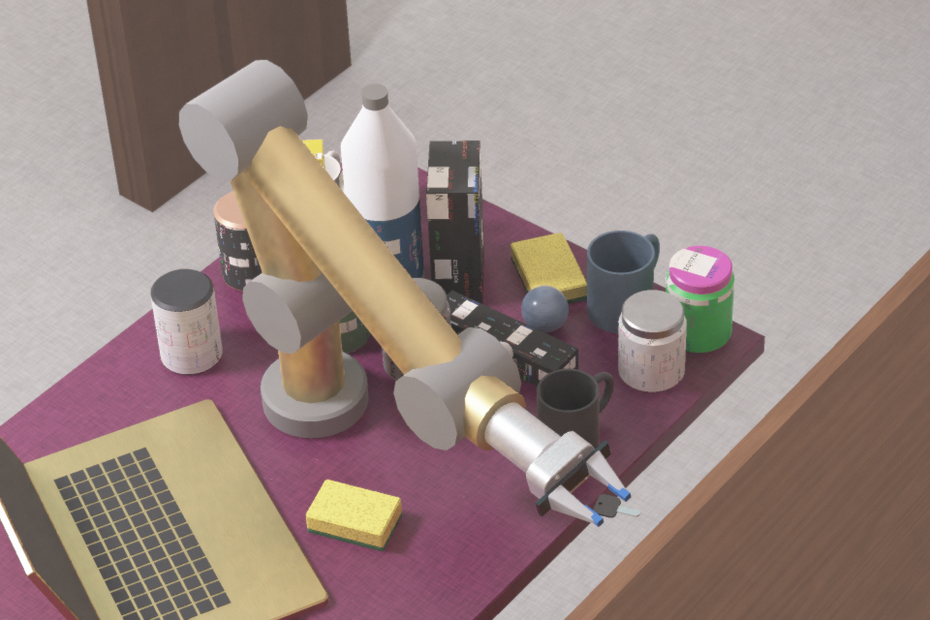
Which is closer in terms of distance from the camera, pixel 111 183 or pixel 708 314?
pixel 708 314

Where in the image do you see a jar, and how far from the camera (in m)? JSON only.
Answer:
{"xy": [652, 341], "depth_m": 2.758}

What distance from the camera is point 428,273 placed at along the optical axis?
2984 mm

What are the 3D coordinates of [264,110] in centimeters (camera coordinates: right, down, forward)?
(-21.3, -21.2, 256.4)

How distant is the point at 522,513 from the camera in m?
2.68

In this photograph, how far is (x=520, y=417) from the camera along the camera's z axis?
2549 millimetres

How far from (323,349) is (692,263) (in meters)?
0.45

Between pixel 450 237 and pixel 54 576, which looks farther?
pixel 450 237

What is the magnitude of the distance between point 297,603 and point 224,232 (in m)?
0.54

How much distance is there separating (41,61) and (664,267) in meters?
1.42

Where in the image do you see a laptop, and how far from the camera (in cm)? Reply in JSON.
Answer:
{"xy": [156, 526], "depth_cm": 266.7}

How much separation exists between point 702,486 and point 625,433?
520mm

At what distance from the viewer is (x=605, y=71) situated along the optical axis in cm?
485.7

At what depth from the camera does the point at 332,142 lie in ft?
15.47

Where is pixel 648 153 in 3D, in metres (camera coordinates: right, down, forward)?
(0.355, -0.303, 4.656)

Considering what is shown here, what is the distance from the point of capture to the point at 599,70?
4860 millimetres

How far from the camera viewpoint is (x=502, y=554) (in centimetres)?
263.6

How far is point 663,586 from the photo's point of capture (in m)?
2.23

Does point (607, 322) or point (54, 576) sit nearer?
point (54, 576)
